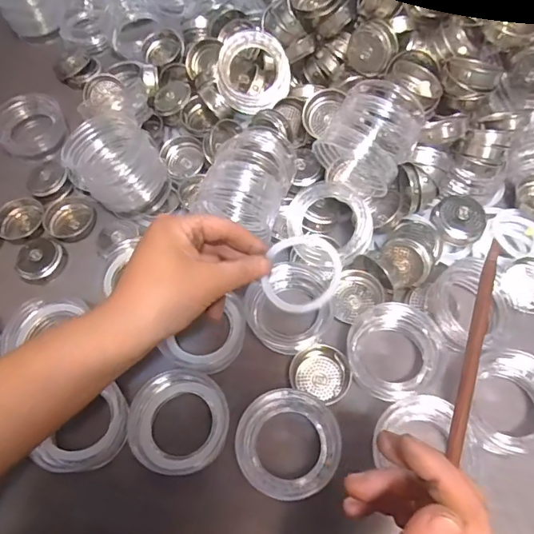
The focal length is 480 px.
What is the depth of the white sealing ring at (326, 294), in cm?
34.3
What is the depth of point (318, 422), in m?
0.32
